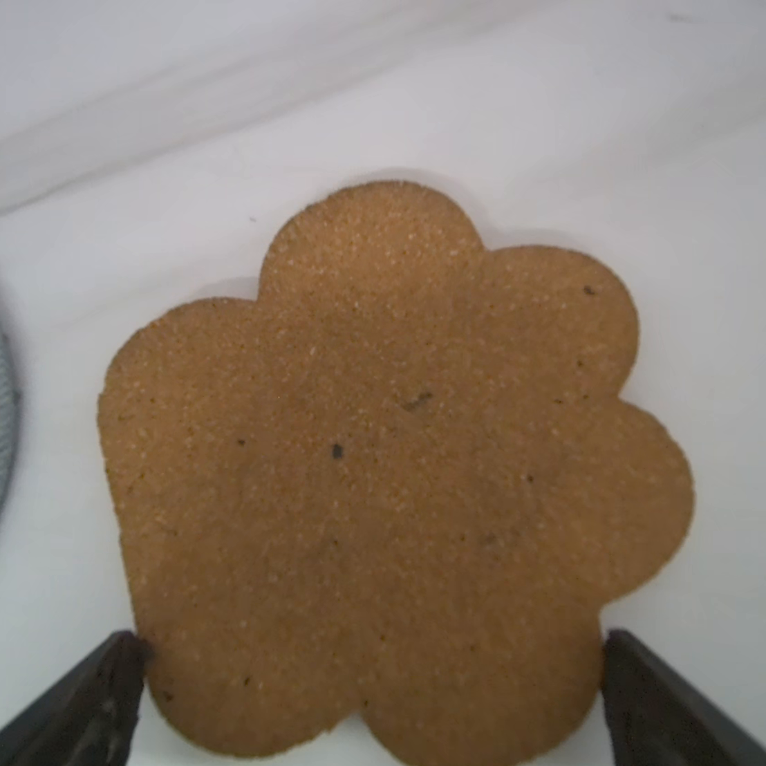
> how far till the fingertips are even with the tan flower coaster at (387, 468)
18 millimetres more.
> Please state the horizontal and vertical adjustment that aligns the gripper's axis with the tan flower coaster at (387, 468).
Move the gripper 3 millimetres right and 33 millimetres up.
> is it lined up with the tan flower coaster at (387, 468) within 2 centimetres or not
No.
